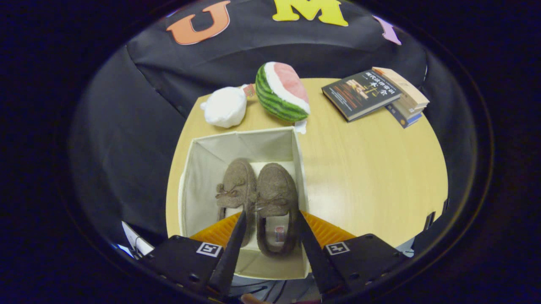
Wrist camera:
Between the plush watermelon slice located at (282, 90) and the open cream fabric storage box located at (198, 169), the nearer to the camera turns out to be the open cream fabric storage box.
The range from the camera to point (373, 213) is 245 mm.
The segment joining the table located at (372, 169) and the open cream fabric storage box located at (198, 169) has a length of 424 mm.
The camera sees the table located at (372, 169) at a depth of 302 mm.
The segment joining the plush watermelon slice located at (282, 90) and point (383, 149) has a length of 360 mm.
